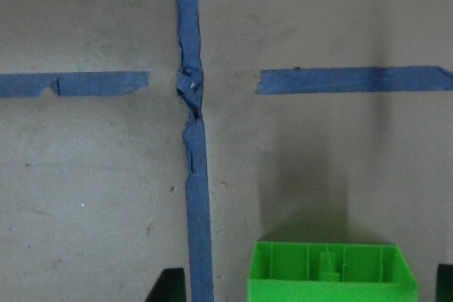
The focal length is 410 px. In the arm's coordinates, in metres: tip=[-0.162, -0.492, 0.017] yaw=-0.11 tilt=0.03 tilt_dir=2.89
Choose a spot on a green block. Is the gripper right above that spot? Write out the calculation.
Green block: pixel (313, 291)
Where the gripper would land: (308, 275)
Offset right in the image ≈ 0.001 m
Offset up in the image ≈ -0.001 m
Image right, in the arm's axes = (cos(yaw), sin(yaw)) = (cos(-0.11), sin(-0.11)) = (0.994, -0.110)
Image up, in the arm's axes = (-sin(yaw), cos(yaw)) = (0.110, 0.994)
Move = offset right × image right + offset up × image up = 0.001 × (0.994, -0.110) + (-0.001) × (0.110, 0.994) = (0.001, -0.001) m
Target = tip + move = (-0.162, -0.492) + (0.001, -0.001) = (-0.161, -0.493) m
Distance to move = √(0.001² + (-0.001)²) = 0.001 m
Lined up (within 0.02 m)? 0.001 < 0.02, so yes
